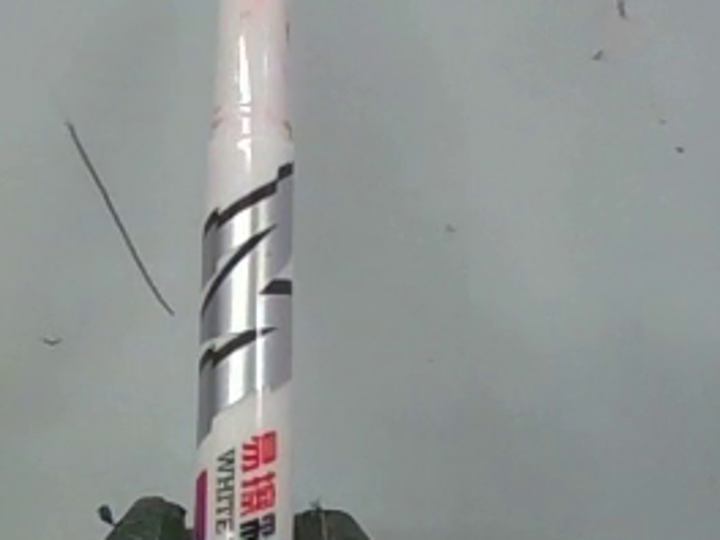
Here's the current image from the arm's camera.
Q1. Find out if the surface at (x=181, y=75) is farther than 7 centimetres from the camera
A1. yes

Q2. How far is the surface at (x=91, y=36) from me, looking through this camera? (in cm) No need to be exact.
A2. 16 centimetres

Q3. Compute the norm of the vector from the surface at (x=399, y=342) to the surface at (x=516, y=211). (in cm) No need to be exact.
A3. 3 centimetres

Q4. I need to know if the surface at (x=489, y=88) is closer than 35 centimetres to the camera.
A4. yes

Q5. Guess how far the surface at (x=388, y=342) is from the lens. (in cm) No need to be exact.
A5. 18 centimetres

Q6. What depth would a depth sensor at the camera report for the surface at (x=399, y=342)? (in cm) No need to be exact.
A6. 18 centimetres

